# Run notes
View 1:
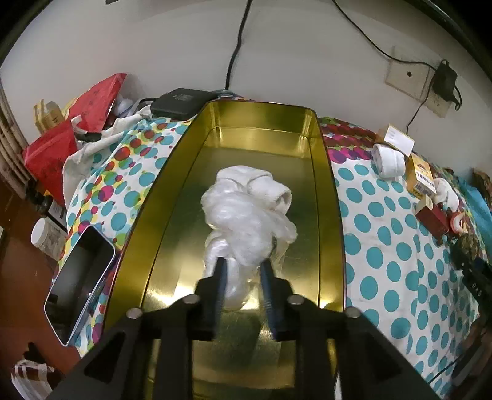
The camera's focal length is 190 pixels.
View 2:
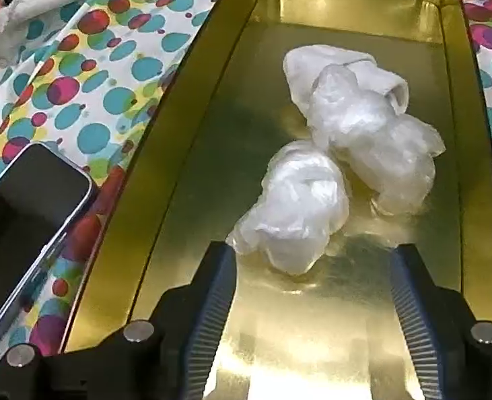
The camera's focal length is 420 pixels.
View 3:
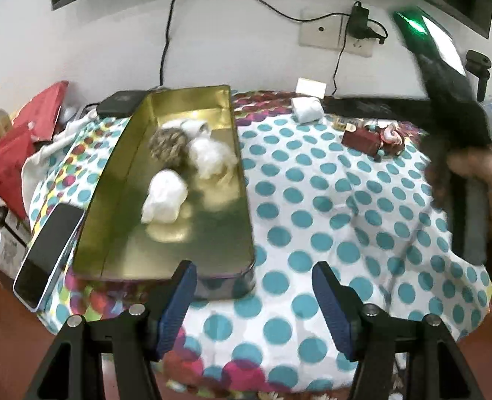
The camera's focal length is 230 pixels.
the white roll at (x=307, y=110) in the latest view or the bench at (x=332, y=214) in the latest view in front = The bench
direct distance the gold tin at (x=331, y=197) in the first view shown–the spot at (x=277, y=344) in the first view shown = 13 cm
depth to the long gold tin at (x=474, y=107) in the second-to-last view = 19 cm
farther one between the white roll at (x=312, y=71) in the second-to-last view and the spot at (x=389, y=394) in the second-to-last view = The white roll at (x=312, y=71) in the second-to-last view
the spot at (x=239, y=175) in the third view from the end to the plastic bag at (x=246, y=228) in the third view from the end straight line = 6 cm
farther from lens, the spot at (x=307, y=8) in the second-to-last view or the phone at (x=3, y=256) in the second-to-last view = The spot at (x=307, y=8) in the second-to-last view
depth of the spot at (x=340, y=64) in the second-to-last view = 21 cm
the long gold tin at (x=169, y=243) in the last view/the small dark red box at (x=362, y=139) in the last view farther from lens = The small dark red box
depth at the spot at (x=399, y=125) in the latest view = 40 cm
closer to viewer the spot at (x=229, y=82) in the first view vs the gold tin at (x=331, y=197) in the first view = The gold tin at (x=331, y=197) in the first view
